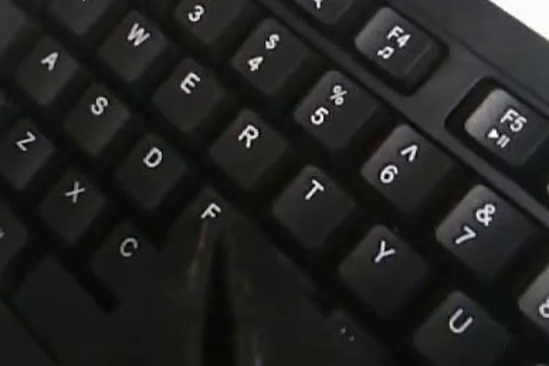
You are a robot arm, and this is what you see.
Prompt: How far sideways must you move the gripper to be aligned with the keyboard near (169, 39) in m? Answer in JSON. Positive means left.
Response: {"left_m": 0.010}

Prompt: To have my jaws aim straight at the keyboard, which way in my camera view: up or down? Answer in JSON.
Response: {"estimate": "up"}

